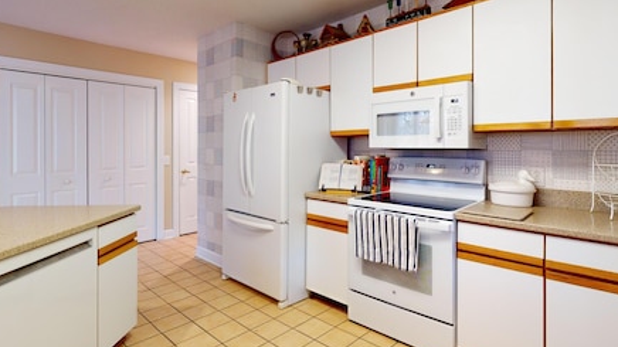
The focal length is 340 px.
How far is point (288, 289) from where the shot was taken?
8.81 ft

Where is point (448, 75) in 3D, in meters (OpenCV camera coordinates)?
(0.90, -0.62, 2.16)

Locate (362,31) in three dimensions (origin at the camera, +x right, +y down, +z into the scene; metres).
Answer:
(0.46, -1.18, 2.88)

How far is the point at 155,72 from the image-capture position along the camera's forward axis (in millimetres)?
4766

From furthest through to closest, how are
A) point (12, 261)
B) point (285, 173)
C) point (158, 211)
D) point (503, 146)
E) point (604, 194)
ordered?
point (158, 211) → point (285, 173) → point (503, 146) → point (604, 194) → point (12, 261)

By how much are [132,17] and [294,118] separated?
6.67 ft

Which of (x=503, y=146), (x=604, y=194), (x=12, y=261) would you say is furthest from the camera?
(x=503, y=146)

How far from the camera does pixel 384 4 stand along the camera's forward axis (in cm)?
296

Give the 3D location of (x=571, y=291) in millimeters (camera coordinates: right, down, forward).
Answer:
(1203, 537, 1464)

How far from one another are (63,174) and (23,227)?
113 inches

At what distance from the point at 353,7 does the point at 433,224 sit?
2142 millimetres

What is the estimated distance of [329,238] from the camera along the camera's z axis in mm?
2599

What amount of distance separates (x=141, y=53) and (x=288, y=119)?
3.03 m

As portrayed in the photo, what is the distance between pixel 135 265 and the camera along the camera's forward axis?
2.25m

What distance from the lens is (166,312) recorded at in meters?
2.62

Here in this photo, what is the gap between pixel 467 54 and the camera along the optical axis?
2080 mm

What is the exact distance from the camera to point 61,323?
5.24 feet

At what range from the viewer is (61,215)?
195cm

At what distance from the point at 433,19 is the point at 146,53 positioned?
12.6ft

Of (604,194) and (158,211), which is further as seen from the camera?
(158,211)

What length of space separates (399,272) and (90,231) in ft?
5.67

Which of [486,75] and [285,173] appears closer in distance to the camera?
[486,75]

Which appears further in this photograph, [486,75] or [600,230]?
[486,75]
